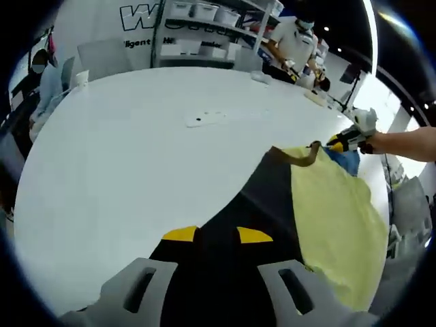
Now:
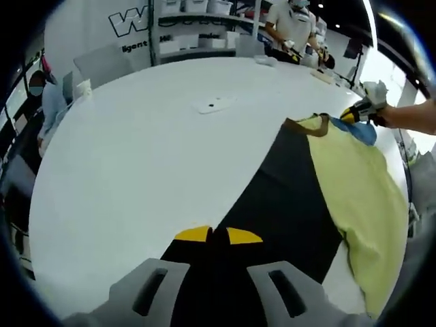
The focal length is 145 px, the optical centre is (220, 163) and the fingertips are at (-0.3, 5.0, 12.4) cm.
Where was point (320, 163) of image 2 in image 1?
[300, 194]
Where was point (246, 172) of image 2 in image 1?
[224, 194]
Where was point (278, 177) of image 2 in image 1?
[255, 204]
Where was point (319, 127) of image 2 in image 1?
[304, 156]
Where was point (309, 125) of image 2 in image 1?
[294, 152]
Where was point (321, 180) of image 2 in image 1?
[297, 212]
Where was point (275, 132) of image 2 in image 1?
[258, 157]
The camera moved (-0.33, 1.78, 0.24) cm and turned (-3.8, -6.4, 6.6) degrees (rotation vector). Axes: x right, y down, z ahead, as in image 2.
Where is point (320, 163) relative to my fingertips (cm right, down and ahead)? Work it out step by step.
Same point in image 1: (300, 194)
Lens distortion: too large to triangulate
Depth ≈ 18.4 cm
Right of the camera ≈ 15.3 cm
Down from the camera ≈ 0.1 cm
From the fingertips = (right, down, depth) - fingertips = (15.3, 0.1, 18.4) - (-0.3, 5.0, 12.4) = (15.6, -4.9, 6.0) cm
Between the fingers? no
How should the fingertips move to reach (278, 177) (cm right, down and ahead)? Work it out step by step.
Same point in image 1: (255, 204)
Lens distortion: too large to triangulate
Depth ≈ 16.5 cm
Right of the camera ≈ 6.9 cm
Down from the camera ≈ 1.7 cm
From the fingertips = (right, down, depth) - fingertips = (6.9, 1.7, 16.5) - (-0.3, 5.0, 12.4) = (7.2, -3.3, 4.1) cm
Between the fingers? no
